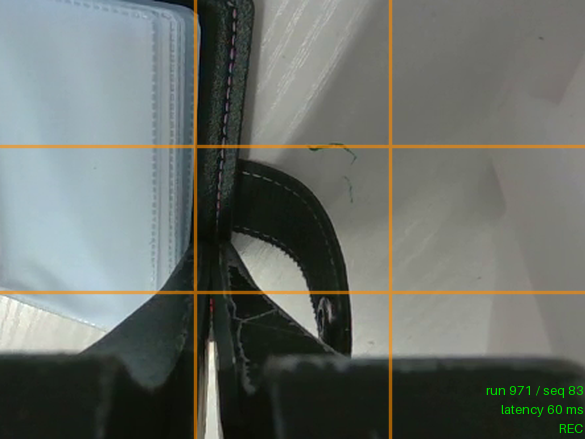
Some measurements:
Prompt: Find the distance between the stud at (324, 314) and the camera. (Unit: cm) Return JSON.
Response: {"result_cm": 15.3}

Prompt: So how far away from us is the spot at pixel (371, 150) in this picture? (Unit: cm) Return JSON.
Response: {"result_cm": 12.9}

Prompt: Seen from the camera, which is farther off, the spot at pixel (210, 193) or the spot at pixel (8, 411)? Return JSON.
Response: {"result": "spot at pixel (210, 193)"}

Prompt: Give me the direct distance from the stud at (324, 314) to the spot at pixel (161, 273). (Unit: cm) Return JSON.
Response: {"result_cm": 4.4}

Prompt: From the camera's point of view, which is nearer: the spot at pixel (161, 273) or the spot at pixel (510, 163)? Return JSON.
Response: {"result": "spot at pixel (510, 163)"}

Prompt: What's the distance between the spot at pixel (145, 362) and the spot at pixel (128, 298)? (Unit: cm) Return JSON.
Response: {"result_cm": 8.8}

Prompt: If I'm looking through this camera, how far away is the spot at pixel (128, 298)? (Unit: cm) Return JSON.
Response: {"result_cm": 15.7}

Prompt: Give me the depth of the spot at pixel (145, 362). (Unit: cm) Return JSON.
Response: {"result_cm": 7.3}

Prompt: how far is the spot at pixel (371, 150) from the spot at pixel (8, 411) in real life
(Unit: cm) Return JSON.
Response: {"result_cm": 10.7}

